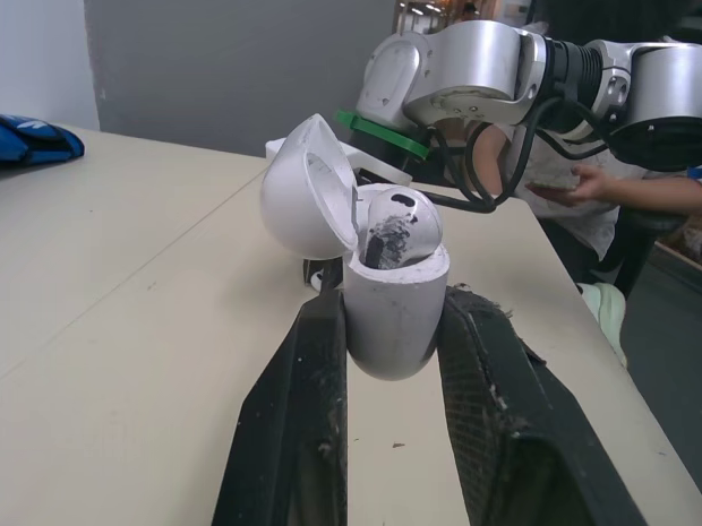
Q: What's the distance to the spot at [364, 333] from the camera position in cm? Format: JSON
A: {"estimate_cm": 8.5}
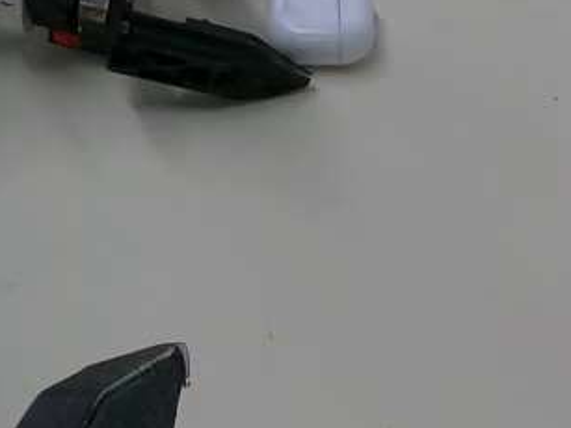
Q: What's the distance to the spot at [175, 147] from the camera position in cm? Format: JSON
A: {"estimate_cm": 28.3}
